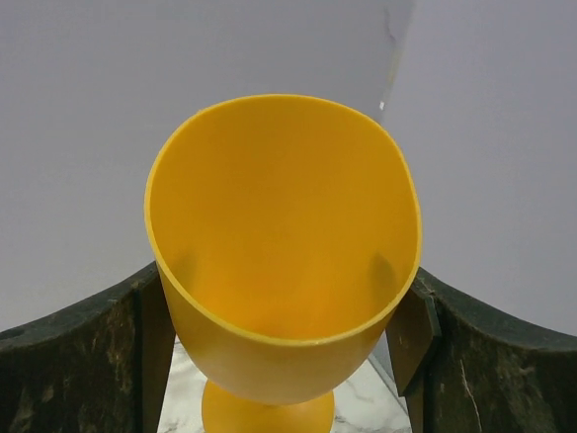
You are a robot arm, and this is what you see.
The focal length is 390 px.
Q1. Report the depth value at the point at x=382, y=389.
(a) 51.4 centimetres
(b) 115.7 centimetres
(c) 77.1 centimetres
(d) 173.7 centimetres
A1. (a) 51.4 centimetres

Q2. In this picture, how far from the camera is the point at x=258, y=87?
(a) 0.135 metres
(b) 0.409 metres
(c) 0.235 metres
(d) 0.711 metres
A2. (b) 0.409 metres

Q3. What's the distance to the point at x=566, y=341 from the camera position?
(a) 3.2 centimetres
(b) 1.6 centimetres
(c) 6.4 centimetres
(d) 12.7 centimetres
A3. (c) 6.4 centimetres

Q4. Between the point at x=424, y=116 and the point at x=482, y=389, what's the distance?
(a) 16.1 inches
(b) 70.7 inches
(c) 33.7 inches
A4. (a) 16.1 inches

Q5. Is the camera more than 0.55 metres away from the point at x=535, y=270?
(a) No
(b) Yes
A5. (a) No

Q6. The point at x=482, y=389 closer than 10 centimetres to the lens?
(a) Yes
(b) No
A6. (a) Yes

